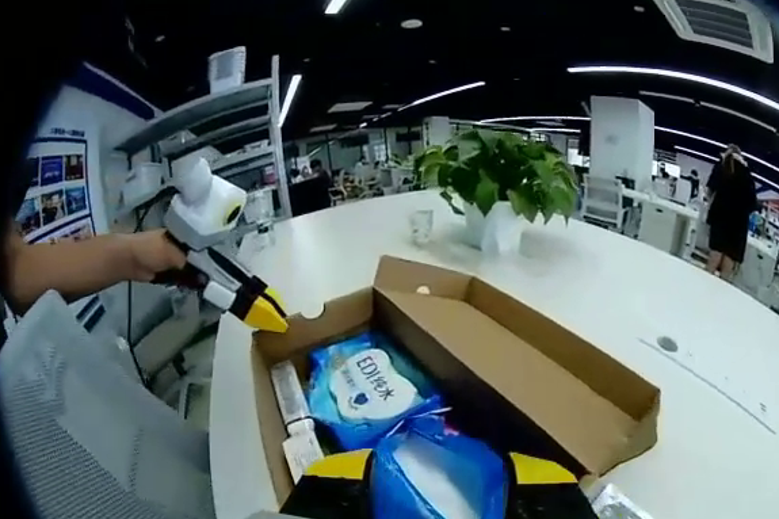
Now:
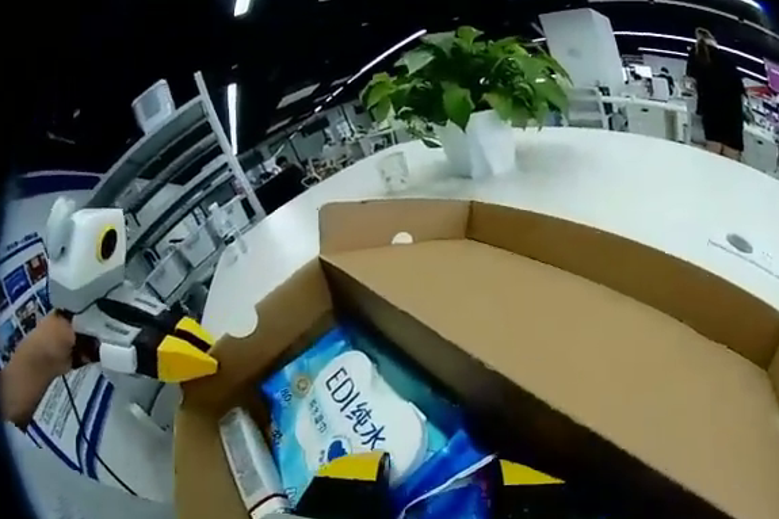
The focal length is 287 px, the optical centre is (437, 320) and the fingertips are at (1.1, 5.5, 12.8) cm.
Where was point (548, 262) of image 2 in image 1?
[509, 328]
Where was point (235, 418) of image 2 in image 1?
[287, 366]
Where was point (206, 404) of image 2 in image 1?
[266, 352]
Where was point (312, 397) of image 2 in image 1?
[344, 369]
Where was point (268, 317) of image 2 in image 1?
[331, 313]
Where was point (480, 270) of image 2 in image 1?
[466, 323]
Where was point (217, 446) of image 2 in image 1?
[268, 381]
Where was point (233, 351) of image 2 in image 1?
[300, 325]
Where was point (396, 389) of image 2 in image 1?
[402, 373]
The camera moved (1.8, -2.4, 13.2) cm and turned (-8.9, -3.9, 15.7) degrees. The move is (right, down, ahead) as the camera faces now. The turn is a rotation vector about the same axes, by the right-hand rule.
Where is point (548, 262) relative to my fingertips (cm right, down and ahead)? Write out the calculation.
Match in image 1: (509, 328)
Lens distortion: too large to triangulate
Depth by eye ≈ 21.8 cm
Right of the camera ≈ 9.0 cm
Down from the camera ≈ -4.8 cm
From the fingertips = (right, down, depth) − fingertips = (9.0, -4.8, 21.8) − (1.1, 5.5, 12.8) = (7.9, -10.3, 9.0) cm
Would the fingertips close on that exact spot? no
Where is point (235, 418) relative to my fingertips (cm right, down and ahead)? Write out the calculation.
Match in image 1: (287, 366)
Lens distortion: too large to triangulate
Depth by eye ≈ 16.5 cm
Right of the camera ≈ -15.1 cm
Down from the camera ≈ 7.2 cm
From the fingertips = (right, down, depth) − fingertips = (-15.1, 7.2, 16.5) − (1.1, 5.5, 12.8) = (-16.2, 1.7, 3.7) cm
Would the fingertips close on that exact spot? no
